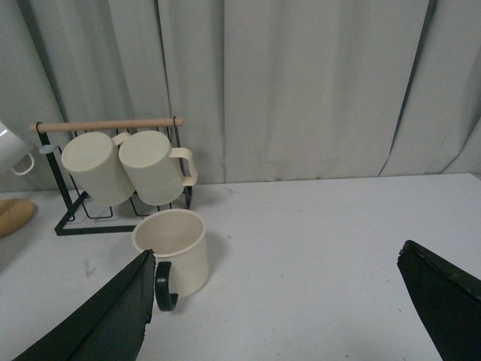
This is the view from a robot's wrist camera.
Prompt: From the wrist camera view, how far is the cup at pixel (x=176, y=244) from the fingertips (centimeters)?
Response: 37.2 cm.

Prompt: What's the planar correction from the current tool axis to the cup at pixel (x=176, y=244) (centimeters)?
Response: 10.6 cm to the left; 23.5 cm down.

